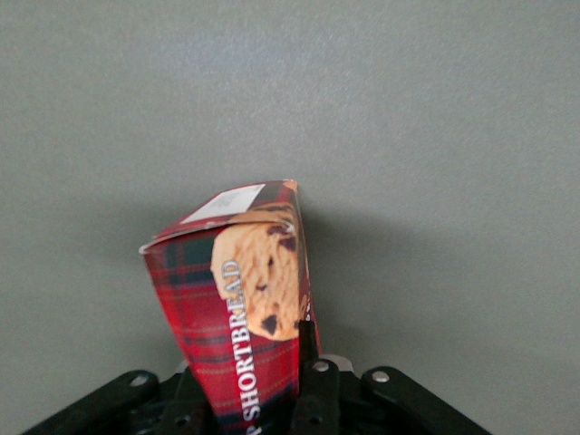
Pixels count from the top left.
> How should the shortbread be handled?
Grip it gently by its sides, since the carton can crush and the contents may crumble.
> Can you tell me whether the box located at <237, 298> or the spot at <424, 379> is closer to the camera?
The box located at <237, 298>.
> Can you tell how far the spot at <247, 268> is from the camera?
83 mm.
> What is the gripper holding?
It appears to be holding a red tartan shortbread box between its black jaws.
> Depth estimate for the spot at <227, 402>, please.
88 mm.
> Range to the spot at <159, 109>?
155 mm.
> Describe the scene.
A red tartan shortbread box with a picture of a chocolate chip cookie is seen at the black jaws of a gripper. The background is a plain grey surface. Nothing else is in view.
